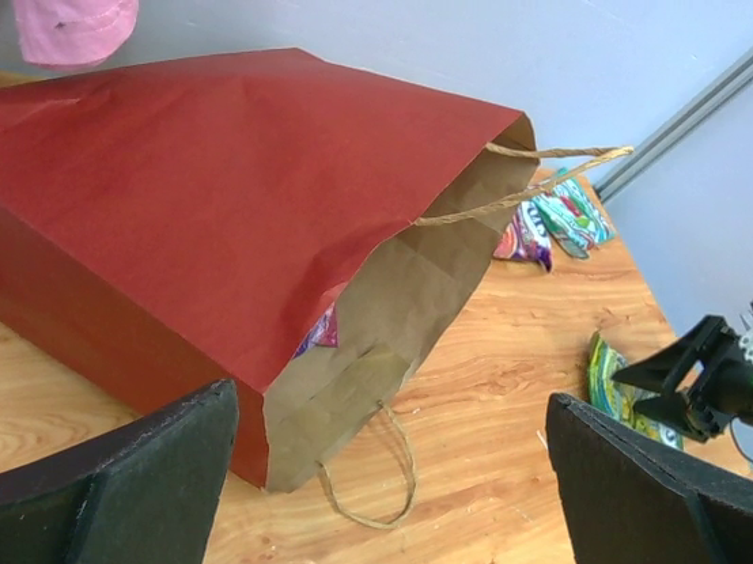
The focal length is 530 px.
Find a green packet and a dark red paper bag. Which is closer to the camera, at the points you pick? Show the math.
Green packet: pixel (610, 397), depth ≈ 61.1 cm
Dark red paper bag: pixel (161, 220), depth ≈ 26.2 cm
Comparison: 26.2 < 61.1
Closer: dark red paper bag
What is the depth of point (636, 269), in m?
0.85
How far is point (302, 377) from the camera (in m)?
0.45
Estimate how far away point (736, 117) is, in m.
0.78
